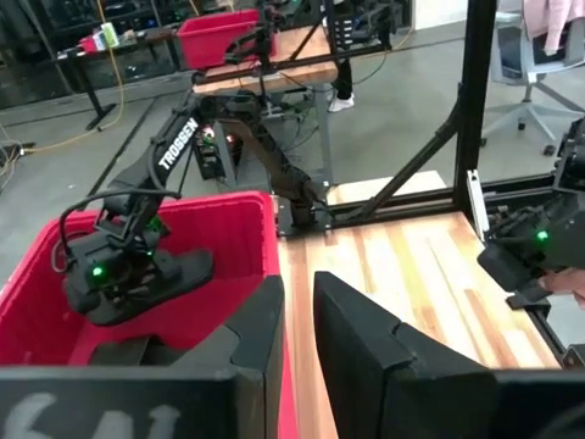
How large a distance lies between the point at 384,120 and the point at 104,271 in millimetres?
3131

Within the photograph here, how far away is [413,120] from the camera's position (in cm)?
326.1

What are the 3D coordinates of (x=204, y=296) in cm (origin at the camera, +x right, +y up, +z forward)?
(-18.6, -16.2, 81.5)

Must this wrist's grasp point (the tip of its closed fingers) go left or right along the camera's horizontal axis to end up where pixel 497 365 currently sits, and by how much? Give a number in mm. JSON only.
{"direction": "right", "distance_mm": 315}

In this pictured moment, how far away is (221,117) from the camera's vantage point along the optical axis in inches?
24.77

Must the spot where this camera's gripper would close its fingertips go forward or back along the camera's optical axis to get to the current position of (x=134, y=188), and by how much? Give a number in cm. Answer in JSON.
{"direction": "forward", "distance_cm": 43.0}

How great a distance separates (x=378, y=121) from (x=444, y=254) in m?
2.684

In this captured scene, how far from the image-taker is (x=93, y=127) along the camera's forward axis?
4.190 m

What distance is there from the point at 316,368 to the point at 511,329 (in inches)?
12.98

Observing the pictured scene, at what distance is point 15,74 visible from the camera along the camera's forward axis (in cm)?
494.7

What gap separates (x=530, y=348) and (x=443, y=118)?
2.858m

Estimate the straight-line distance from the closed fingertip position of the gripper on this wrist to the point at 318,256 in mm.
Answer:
779

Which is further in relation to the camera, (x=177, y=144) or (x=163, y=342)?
(x=163, y=342)

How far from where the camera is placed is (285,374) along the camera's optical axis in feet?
1.451

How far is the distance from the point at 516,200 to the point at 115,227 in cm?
84.8

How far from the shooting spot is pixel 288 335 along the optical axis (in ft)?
2.377

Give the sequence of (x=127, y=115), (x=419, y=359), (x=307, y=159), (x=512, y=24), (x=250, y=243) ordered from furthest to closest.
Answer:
(x=127, y=115) → (x=307, y=159) → (x=512, y=24) → (x=250, y=243) → (x=419, y=359)

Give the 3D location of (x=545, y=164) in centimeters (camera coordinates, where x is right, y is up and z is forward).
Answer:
(154.0, 33.9, 251.0)

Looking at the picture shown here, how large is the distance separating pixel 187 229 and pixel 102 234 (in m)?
0.240

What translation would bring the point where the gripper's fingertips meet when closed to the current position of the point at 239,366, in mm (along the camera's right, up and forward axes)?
(-10, -2, -51)

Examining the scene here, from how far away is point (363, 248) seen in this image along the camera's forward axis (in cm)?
88.7

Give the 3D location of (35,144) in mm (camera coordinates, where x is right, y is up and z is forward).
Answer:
(-2788, 816, 4077)

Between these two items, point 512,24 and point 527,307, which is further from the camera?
point 512,24

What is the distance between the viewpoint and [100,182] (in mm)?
3152

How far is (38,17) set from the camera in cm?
438.5

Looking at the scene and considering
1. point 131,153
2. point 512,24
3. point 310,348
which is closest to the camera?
point 310,348

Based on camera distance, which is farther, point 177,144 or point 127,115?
point 127,115
